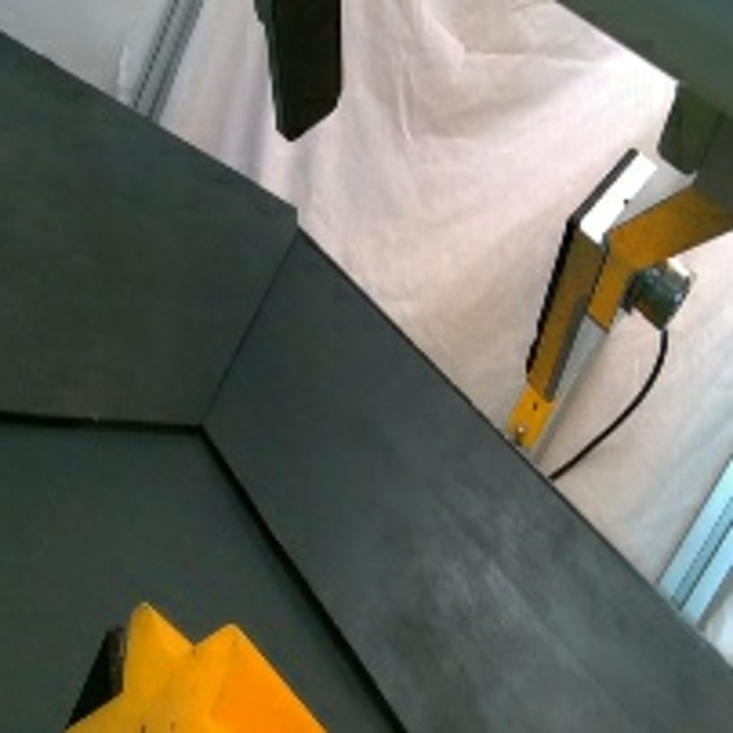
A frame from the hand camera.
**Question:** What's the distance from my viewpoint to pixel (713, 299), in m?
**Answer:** 0.526

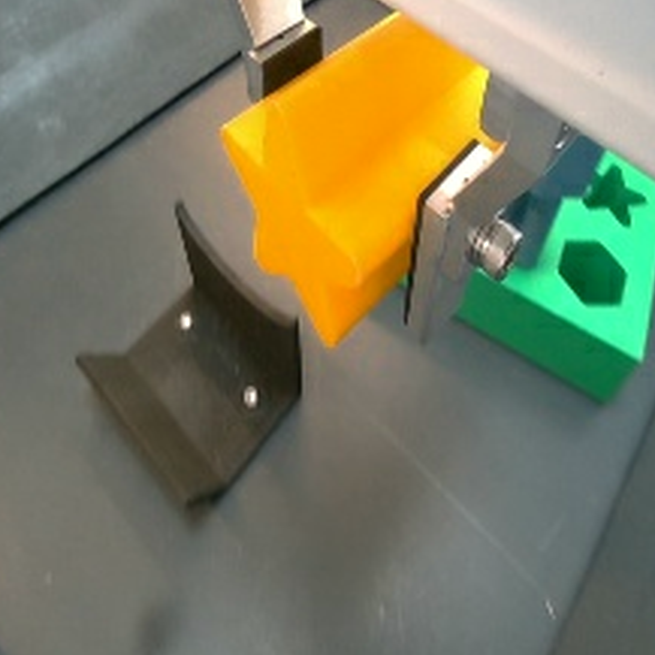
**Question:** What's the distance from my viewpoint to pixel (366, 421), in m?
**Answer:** 0.352

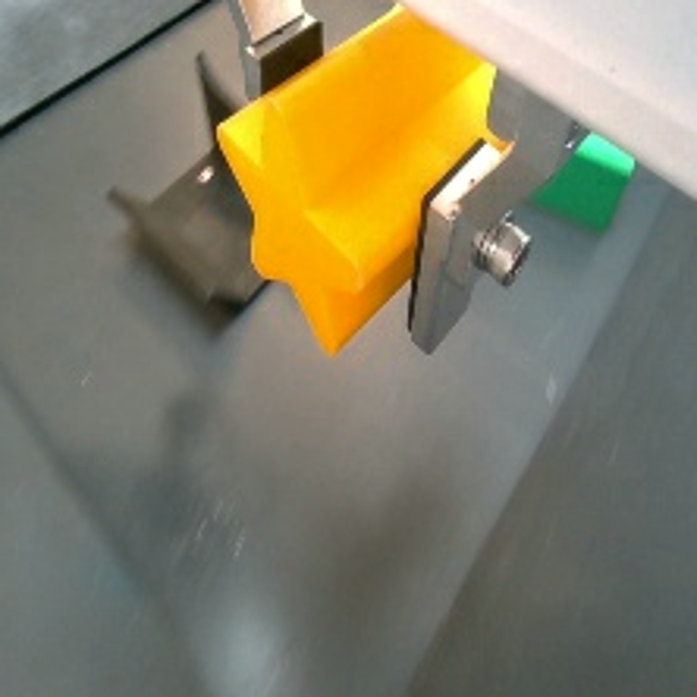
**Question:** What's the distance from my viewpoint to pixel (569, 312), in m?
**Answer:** 0.366

